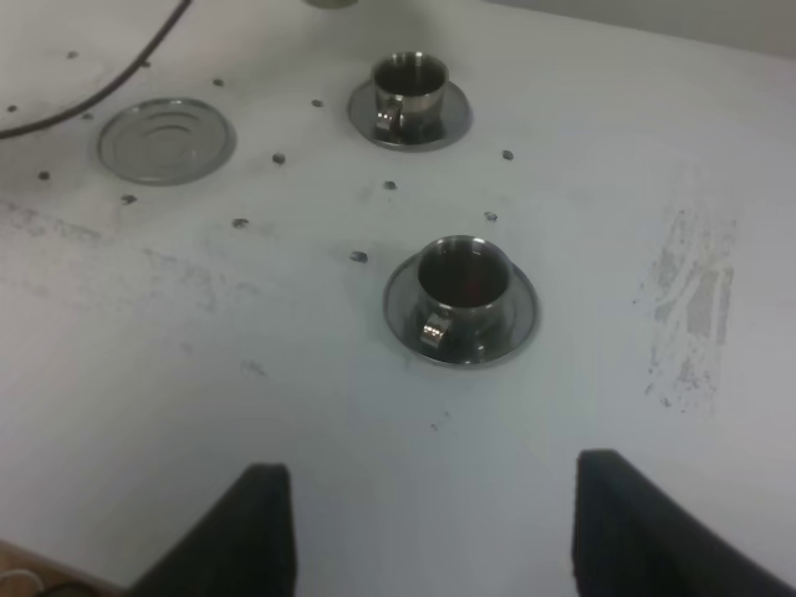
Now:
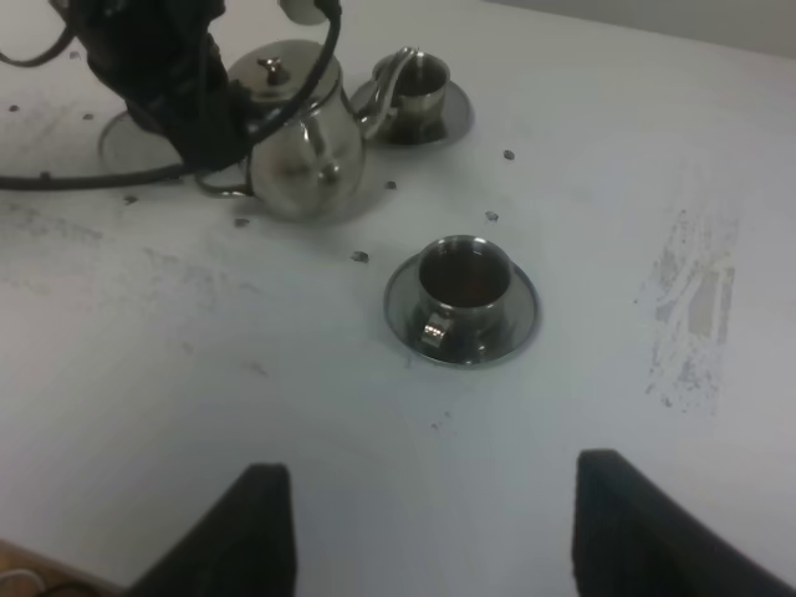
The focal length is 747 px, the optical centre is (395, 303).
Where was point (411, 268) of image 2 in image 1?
[409, 268]
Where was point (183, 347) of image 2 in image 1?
[182, 347]
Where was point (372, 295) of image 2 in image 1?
[371, 295]
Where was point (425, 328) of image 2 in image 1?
[424, 329]
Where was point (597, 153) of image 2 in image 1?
[596, 153]
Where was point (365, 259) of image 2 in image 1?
[363, 259]
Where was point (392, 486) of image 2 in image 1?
[391, 487]
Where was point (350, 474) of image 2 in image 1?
[349, 475]
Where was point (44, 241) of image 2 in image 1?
[42, 241]
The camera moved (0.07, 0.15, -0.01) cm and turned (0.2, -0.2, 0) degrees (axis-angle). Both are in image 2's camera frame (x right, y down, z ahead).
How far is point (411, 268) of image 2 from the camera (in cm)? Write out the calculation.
In image 1: (409, 268)
Lens distortion: small
With the camera's turn undone = (409, 268) rotated by (-0.2, 0.2, 0) degrees = (412, 271)
Disparity in y = 271 - 268 = 3 px, too small to triangulate
Depth by eye ~ 47.6 cm
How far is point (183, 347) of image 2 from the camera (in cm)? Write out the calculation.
In image 1: (182, 347)
Lens distortion: small
With the camera's turn undone = (182, 347) rotated by (-0.2, 0.2, 0) degrees = (185, 350)
Disparity in y = 350 - 347 = 3 px, too small to triangulate
Depth by eye ~ 44.7 cm
